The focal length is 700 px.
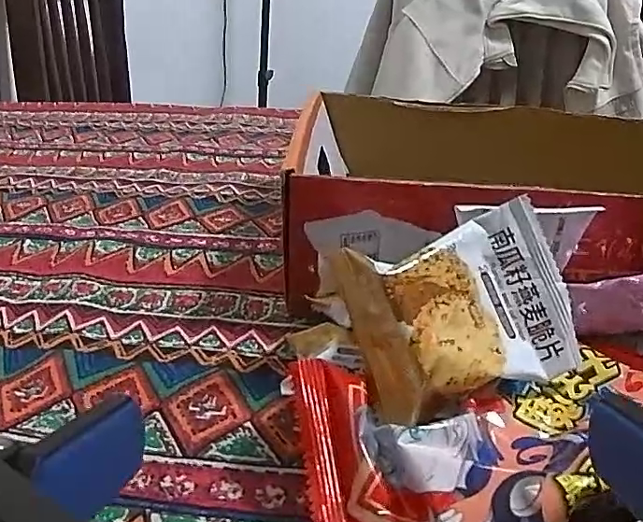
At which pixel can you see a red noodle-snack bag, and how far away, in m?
(450, 486), 0.176 m

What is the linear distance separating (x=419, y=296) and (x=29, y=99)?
842 millimetres

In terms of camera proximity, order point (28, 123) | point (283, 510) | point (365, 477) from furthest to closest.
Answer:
point (28, 123) → point (283, 510) → point (365, 477)

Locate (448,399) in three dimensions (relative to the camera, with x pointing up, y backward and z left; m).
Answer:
(-0.044, -0.217, -0.040)

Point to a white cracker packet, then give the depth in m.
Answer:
(457, 309), 0.228 m

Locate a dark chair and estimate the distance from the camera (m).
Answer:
(60, 19), 0.992 m

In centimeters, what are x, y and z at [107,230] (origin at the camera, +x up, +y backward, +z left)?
(1.9, -42.7, 13.5)

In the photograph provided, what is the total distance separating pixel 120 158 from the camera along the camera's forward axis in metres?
0.586

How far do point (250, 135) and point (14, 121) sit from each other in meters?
0.276

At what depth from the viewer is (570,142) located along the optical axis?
51.5 cm

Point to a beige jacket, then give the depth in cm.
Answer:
(505, 19), 122.2 cm

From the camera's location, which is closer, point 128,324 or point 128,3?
point 128,324

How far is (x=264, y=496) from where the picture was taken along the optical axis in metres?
0.221

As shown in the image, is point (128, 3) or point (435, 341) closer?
point (435, 341)

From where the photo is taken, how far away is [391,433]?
19.4cm

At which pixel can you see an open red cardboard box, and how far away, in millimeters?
[561, 167], 523 millimeters

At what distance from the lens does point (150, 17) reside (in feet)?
4.647

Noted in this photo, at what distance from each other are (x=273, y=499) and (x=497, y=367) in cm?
8.5

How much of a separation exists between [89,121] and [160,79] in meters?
0.859

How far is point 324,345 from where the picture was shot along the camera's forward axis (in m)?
0.262

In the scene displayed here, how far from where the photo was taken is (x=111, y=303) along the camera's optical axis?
1.109 ft

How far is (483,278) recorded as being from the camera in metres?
0.238
